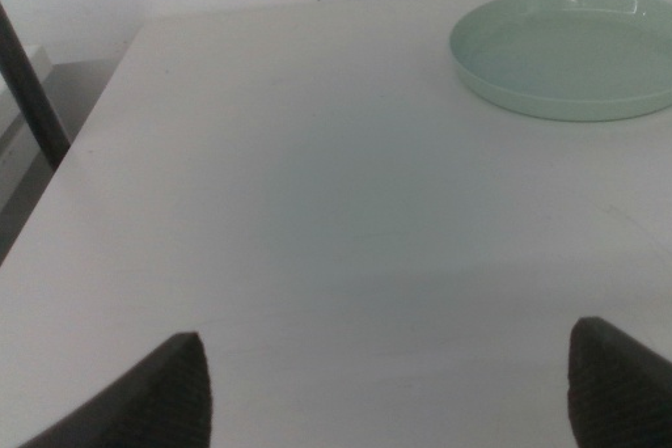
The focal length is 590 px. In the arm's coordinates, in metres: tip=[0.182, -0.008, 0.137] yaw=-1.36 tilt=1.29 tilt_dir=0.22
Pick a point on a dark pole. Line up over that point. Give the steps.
Dark pole: pixel (15, 71)
Going straight down, the gripper lands: below the picture
Error right in the picture ~ -0.234 m
Error up in the picture ~ 0.289 m
Picture right, in the arm's axes = (cos(yaw), sin(yaw)) = (cos(-1.36), sin(-1.36)) = (0.209, -0.978)
Picture up, in the arm's axes = (-sin(yaw), cos(yaw)) = (0.978, 0.209)
Move = error right * picture right + error up * picture up = -0.234 * (0.209, -0.978) + 0.289 * (0.978, 0.209) = (0.234, 0.289) m
Goal = tip + move = (0.182, -0.008) + (0.234, 0.289) = (0.416, 0.281) m
Length of the move = sqrt(0.234**2 + 0.289**2) = 0.372 m
Lined up before the move (within 0.02 m)? 0.372 >= 0.02, so no
